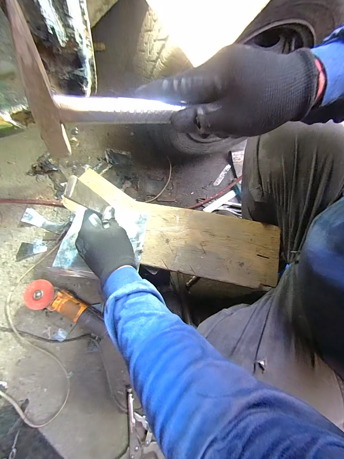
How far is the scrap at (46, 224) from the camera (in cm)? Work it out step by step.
Edges: (23, 214), (67, 228)
Actual span ≈ 17.3 cm
Span in pixels = √((67 − 23)² + (228 − 214)²) = 46 px
Focal length ≈ 180 px
Distance from the camera = focal length × actual span ÷ span in pixels = 180 × 17.3 ÷ 46 = 67.7 cm
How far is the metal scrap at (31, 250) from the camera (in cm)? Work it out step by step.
Edges: (15, 257), (47, 246)
Actual span ≈ 12.5 cm
Span in pixels = √((47 − 15)² + (257 − 246)²) = 34 px
Distance from the camera = focal length × actual span ÷ span in pixels = 180 × 12.5 ÷ 34 = 66.2 cm
